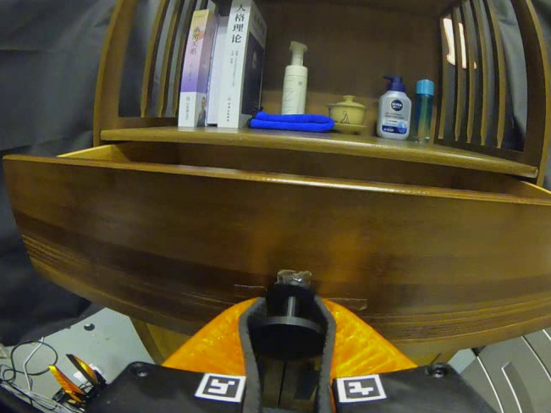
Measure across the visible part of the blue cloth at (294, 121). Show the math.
Actual span: about 13.6 cm
Endpoints: (250, 120), (333, 123)
Span in the image = sqrt((333 - 250)^2 + (123 - 120)^2) = 83 px
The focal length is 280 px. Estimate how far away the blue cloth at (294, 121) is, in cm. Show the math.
Distance = focal length * actual span / span in the image = 280 * 13.6 / 83 = 45.9 cm
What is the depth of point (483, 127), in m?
0.36
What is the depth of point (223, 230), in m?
0.15
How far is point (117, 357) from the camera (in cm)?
41.0
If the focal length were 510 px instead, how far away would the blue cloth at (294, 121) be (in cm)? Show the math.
Distance = focal length * actual span / span in the image = 510 * 13.6 / 83 = 83.6 cm
